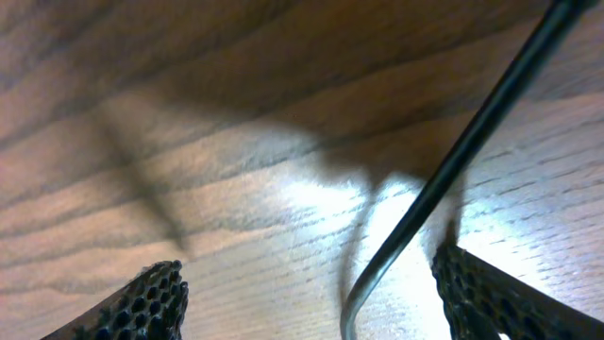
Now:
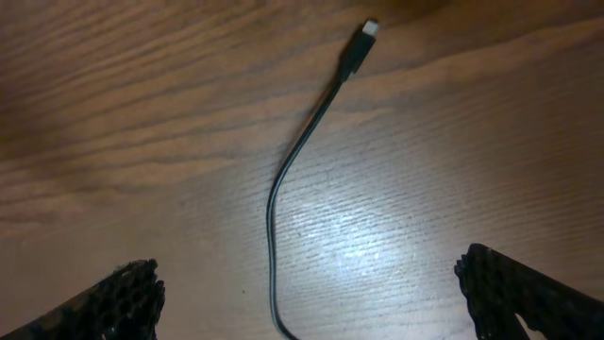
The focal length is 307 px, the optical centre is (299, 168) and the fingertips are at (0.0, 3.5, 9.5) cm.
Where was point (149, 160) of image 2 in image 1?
[88, 244]
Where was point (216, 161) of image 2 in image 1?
[220, 234]
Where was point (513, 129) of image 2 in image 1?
out of view
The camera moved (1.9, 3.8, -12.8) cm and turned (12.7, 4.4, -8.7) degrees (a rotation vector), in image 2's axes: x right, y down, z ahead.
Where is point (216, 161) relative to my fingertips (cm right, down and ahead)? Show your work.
In image 1: (220, 234)
Lens distortion: small
With the camera's turn undone = (220, 234) rotated by (-12.7, -4.4, 8.7) degrees = (172, 296)
Disparity in y = 296 - 161 = 135 px
Pixels from centre = 296 - 168 = 128 px
Depth = (focal length * move down - pixels from centre * move ahead) / disparity = (307 * 3.8 - 128 * (-12.8)) / 135 = (1166.6 - (-1638.4)) / 135 = 2805 / 135 = 20.8 cm
Right of the camera = (x - centre x) * depth / focal length = (216 - 299) * 20.8 / 307 = -5.6 cm
Down from the camera = (y - centre y) * depth / focal length = (161 - 168) * 20.8 / 307 = -0.5 cm
From the fingertips = (right, down, depth) - fingertips = (-5.6, -0.5, 20.8) - (0.0, 3.5, 9.5) = (-5.6, -4.0, 11.3) cm
Between the fingers? no
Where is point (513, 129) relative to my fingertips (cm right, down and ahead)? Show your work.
In image 1: out of view, so can't triangulate
Estimated depth ~ 18.7 cm
Right of the camera ~ 13.2 cm
Down from the camera ~ -2.4 cm
From the fingertips = (right, down, depth) - fingertips = (13.2, -2.4, 18.7) - (0.0, 3.5, 9.5) = (13.2, -5.9, 9.2) cm
Between the fingers? no
